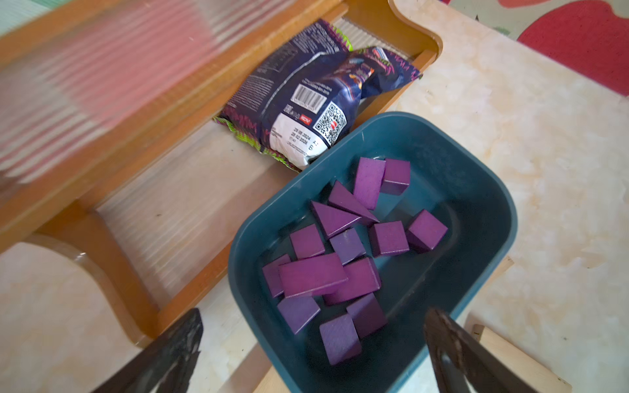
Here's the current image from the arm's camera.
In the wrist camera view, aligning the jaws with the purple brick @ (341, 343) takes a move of 1.1 in right and 4.5 in down.
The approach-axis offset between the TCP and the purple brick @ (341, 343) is 2.2 in.
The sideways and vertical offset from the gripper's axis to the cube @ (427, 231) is 4.7 in right and 1.8 in down.
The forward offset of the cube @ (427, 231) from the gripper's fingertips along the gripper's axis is 4.7 in.
